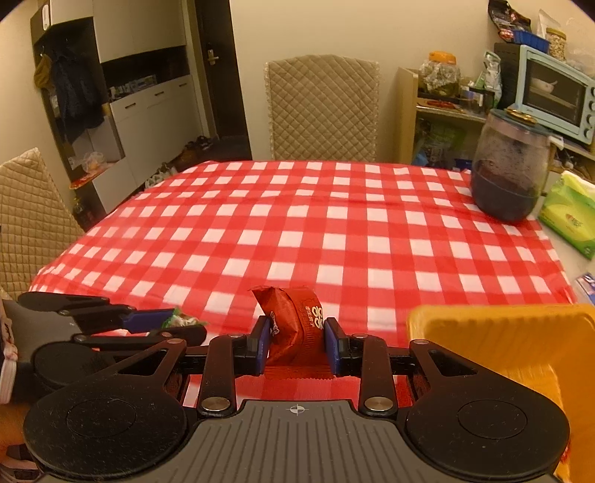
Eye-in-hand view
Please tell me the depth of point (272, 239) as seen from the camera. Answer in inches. About 13.9 in.
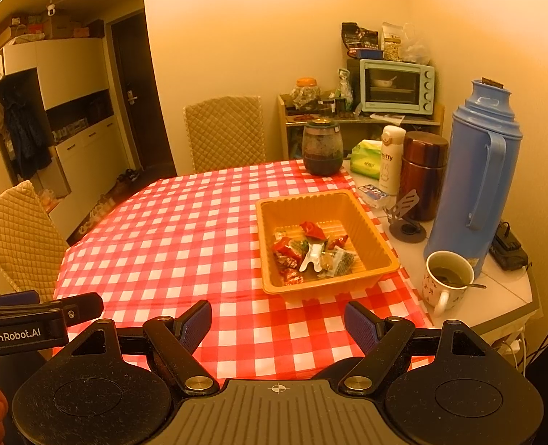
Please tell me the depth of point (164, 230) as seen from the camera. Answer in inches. About 25.7 in.
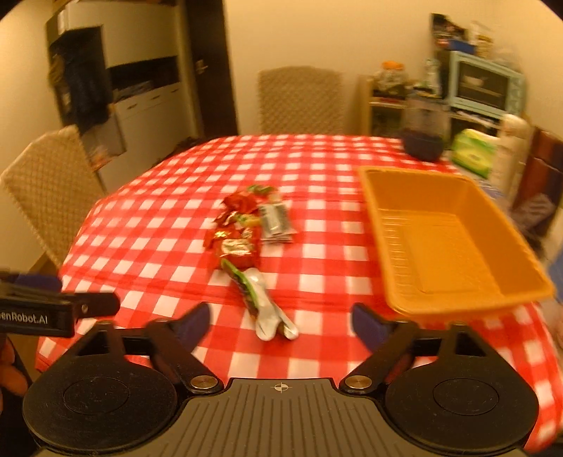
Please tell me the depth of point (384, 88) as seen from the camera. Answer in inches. About 41.2 in.
